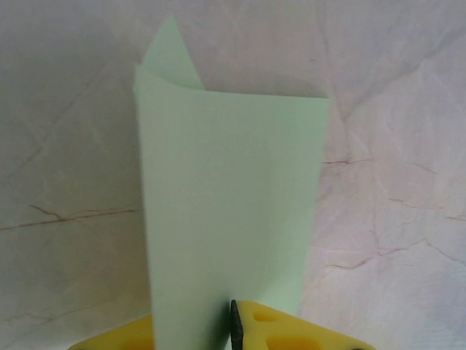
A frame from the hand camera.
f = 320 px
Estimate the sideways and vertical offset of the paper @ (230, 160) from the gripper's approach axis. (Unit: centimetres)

right: 0.3, then up: 4.1

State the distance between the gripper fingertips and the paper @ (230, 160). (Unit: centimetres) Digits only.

4.6

